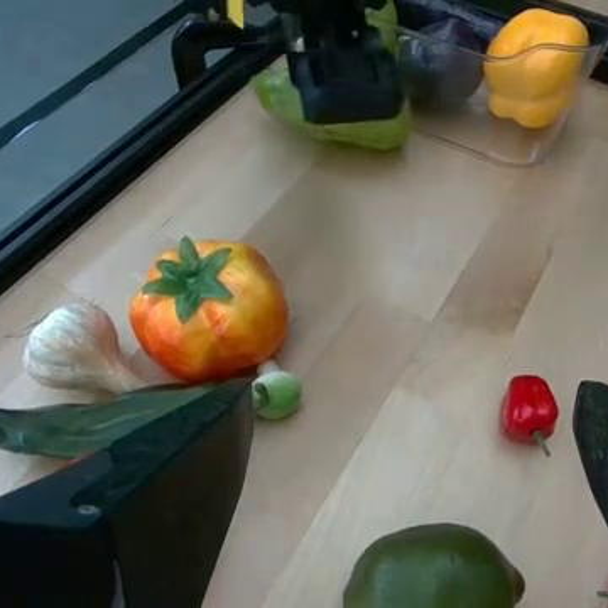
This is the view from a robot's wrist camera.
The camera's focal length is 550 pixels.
Q: Is less or more of the yellow pepper at [531, 75] found on the photo's right half than on its left half?
A: more
Q: If someone looks at this photo as it is, which side, left or right, should they search for the yellow pepper at [531, 75]?
A: right
Q: Suppose the image is rotated so its left edge becomes the top edge. Would the dark green pod at [58, 431] be below or above the dark green round fruit at [434, 566]?
A: above
Q: On the horizontal interval spanning the centers of the dark green round fruit at [434, 566] and the dark green pod at [58, 431], which end, left or right, is the dark green pod at [58, 431] at?
A: left
Q: Is the left half of the image free of the garlic bulb at [73, 360]?
A: no
Q: To centre the garlic bulb at [73, 360] in a zoomed-in view, which direction should the image itself be dragged, left or right?
A: right
